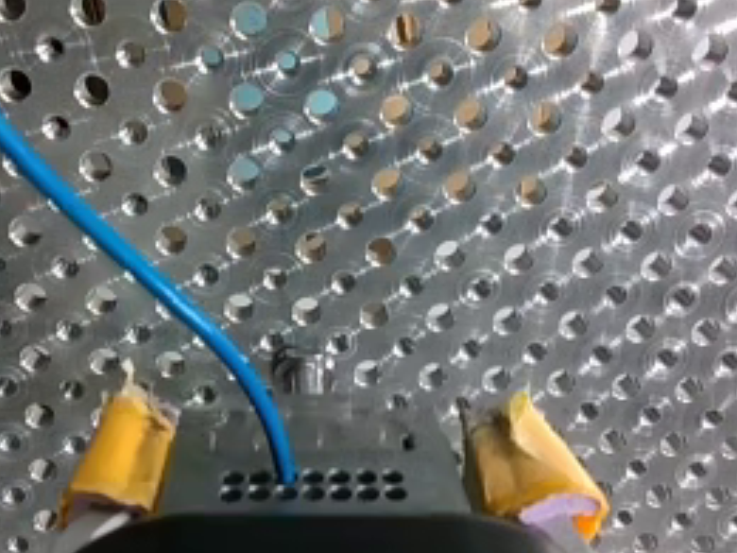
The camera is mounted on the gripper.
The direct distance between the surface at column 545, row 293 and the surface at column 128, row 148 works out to 12.8 cm.
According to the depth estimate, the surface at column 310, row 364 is 25.6 cm from the camera.
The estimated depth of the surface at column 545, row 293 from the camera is 25.9 cm.
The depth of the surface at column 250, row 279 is 24.7 cm.
